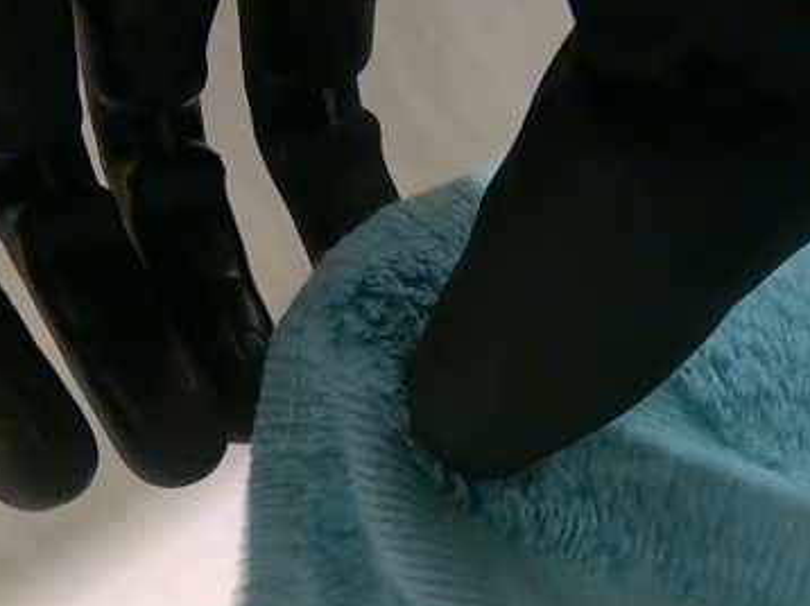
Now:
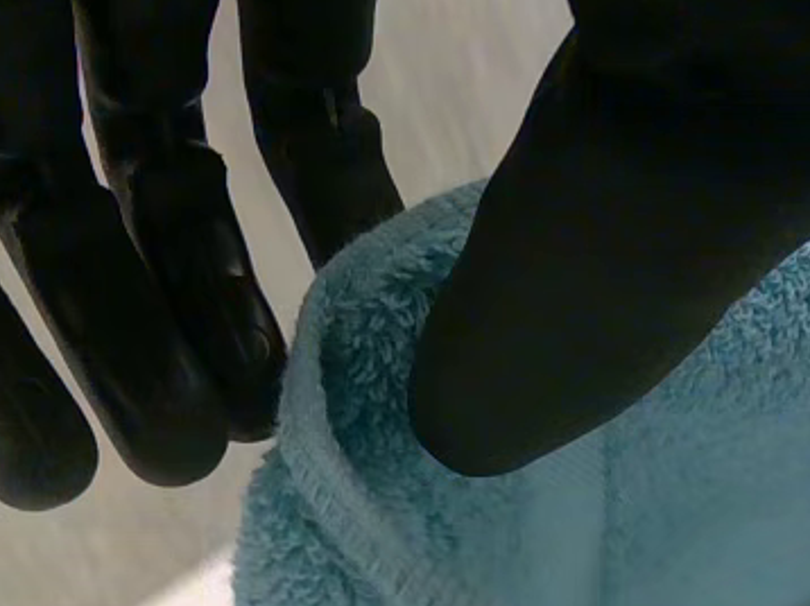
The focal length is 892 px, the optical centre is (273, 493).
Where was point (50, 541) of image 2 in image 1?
out of view
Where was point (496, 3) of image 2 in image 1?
out of view
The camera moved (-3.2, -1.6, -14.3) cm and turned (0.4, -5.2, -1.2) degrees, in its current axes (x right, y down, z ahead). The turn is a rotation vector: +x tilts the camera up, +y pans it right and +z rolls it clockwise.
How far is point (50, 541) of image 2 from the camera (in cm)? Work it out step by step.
In image 1: out of view, so can't triangulate
Depth by eye ≈ 69.3 cm
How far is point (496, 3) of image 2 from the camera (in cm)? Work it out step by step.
In image 1: out of view, so can't triangulate
Depth by eye ≈ 68.1 cm
